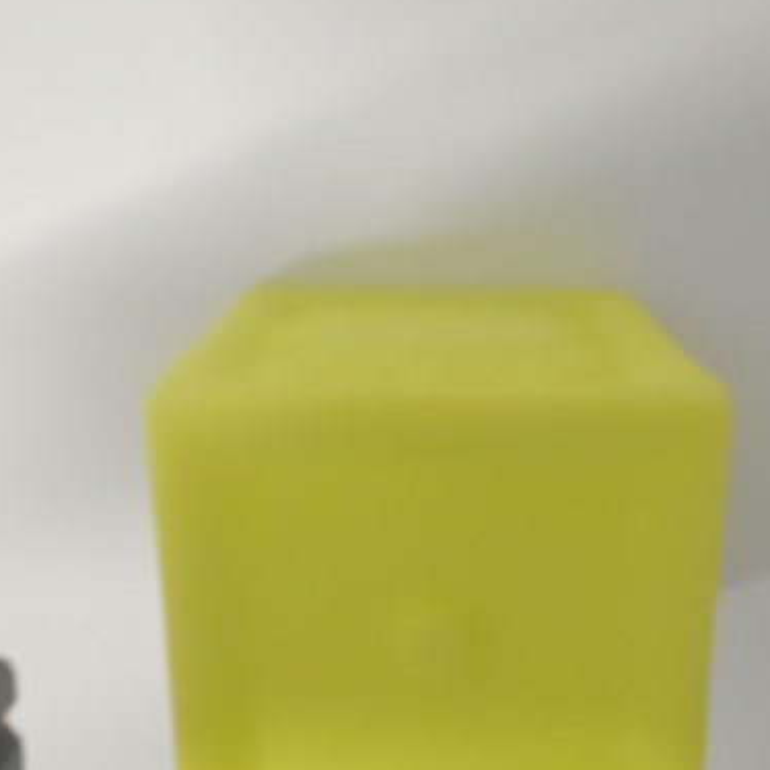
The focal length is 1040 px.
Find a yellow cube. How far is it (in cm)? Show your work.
Pixel: (441, 499)
Edges: (165, 584), (717, 584)
Span in pixels = 717 - 165 = 552 px
Actual span ≈ 5.1 cm
Depth = focal length · actual span / span in pixels = 1040 · 5.1 / 552 = 9.6 cm
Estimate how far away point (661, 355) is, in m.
0.11
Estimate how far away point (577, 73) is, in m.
0.14
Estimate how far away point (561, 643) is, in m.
0.10
